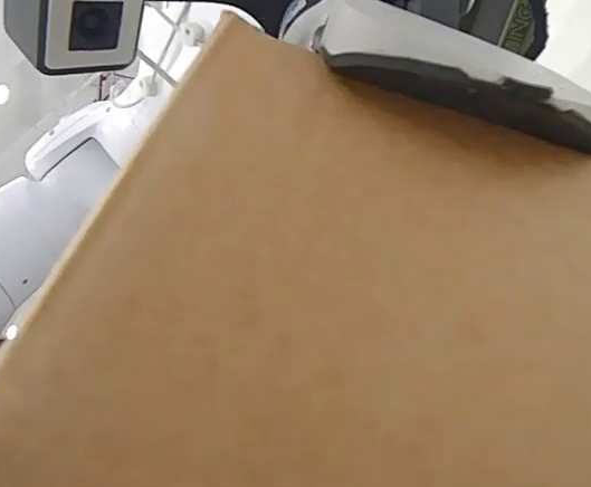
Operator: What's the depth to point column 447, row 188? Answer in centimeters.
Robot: About 8.3 centimeters.
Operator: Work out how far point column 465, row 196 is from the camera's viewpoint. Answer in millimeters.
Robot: About 83 millimeters.
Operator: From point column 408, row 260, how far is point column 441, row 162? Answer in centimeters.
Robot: About 2.3 centimeters.
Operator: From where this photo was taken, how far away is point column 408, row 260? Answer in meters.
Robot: About 0.073 meters.
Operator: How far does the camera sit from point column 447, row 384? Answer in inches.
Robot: About 2.5 inches.
